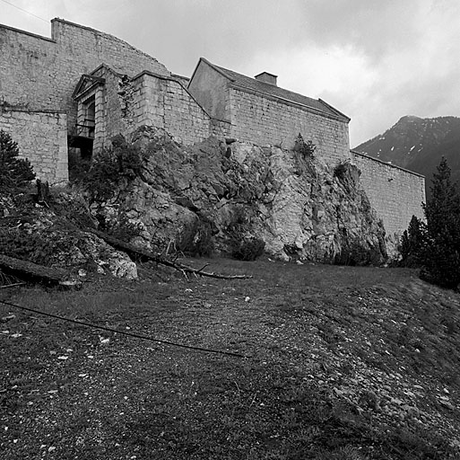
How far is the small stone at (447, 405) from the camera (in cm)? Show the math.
Endpoints: (438, 400), (454, 408)
Physical span ≈ 24.1 cm
Apparent span = √((454 - 438)² + (408 - 400)²) = 18 px
Focal length ≈ 470 px
Depth = focal length · physical span / apparent span = 470 · 24.1 / 18 = 629.3 cm
